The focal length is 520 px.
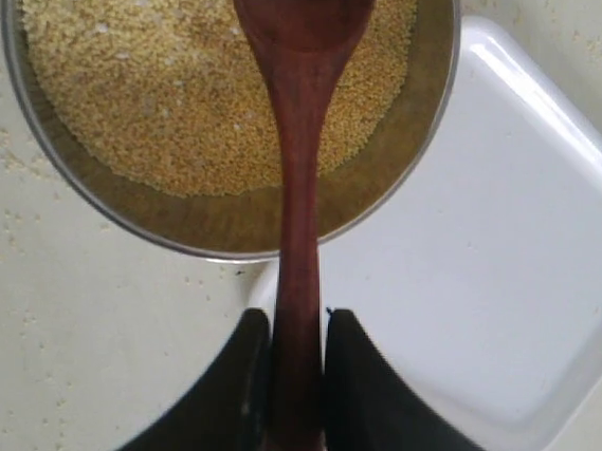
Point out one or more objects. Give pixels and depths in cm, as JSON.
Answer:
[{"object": "wooden spoon", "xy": [299, 135], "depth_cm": 12.3}]

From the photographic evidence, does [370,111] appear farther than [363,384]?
Yes

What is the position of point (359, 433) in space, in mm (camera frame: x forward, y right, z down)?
(74, 8, 29)

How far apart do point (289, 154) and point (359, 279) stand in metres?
0.164

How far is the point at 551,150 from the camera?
0.290 m

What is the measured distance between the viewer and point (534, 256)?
314mm

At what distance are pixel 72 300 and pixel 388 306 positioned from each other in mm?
160

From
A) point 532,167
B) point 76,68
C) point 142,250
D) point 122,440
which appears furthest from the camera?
point 532,167

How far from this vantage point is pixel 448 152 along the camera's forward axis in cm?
26.7

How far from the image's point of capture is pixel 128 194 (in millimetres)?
173

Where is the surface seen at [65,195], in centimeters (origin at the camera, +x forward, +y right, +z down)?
(21.2, -9.5, -1.2)

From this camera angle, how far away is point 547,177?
0.970 ft

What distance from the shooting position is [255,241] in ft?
0.600

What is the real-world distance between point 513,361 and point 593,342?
2.55 inches

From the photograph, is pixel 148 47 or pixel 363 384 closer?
pixel 363 384

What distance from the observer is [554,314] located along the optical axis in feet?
1.109

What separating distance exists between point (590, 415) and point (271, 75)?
0.385 metres

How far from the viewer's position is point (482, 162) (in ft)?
0.908
